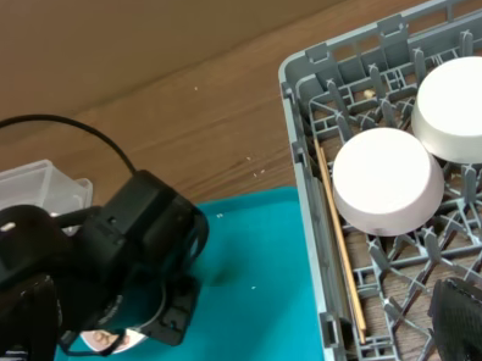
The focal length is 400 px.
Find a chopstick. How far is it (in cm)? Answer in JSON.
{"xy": [317, 149], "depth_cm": 53.3}
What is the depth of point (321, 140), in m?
0.56
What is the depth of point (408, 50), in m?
0.52
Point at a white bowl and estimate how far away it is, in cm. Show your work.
Location: (472, 116)
Edges: (472, 57), (472, 162)
Span in pixels = 162 - 57 = 105 px
Actual span ~ 11.0 cm
Depth = focal length * actual span / span in pixels = 400 * 11.0 / 105 = 41.9 cm
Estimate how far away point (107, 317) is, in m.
0.29
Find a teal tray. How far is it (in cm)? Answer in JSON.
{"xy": [253, 335], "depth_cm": 47.4}
